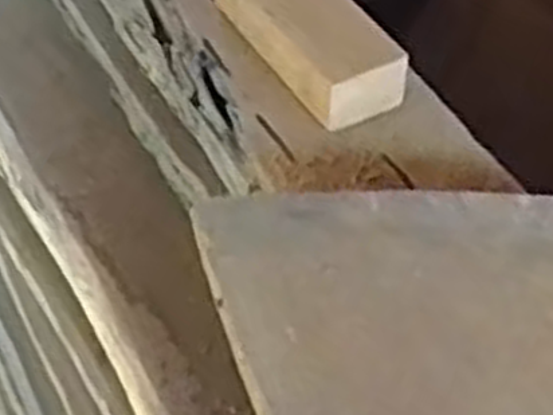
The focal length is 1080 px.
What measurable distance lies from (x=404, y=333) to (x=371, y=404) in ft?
0.153

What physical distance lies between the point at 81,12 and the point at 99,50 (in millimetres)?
54

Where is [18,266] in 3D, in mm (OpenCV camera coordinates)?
(-246, 57, 1007)

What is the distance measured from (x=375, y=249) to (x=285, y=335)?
3.02 inches

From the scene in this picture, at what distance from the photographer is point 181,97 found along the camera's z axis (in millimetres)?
750

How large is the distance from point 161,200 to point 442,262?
0.271 metres

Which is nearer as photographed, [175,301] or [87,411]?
[175,301]

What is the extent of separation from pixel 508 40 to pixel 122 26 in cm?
46.2

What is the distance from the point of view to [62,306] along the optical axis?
3.049 ft

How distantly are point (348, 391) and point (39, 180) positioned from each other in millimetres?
385

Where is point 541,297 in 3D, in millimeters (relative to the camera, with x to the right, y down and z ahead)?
(133, 45, 571)

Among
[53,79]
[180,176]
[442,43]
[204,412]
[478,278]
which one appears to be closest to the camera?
[478,278]

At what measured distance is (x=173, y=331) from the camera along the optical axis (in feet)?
2.380

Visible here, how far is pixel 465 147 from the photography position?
67.8 cm

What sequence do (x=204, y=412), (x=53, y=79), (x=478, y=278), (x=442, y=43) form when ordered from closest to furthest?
(x=478, y=278), (x=204, y=412), (x=53, y=79), (x=442, y=43)

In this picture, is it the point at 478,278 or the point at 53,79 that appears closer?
the point at 478,278

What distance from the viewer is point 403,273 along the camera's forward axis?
580mm

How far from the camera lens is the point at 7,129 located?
87.2cm

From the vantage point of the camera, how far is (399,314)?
56.2cm

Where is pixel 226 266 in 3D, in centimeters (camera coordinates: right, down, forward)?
(-2.7, 3.2, 58.1)

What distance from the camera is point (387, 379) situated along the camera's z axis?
536mm

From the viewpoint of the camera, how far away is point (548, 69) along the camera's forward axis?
3.642ft

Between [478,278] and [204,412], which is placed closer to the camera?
[478,278]
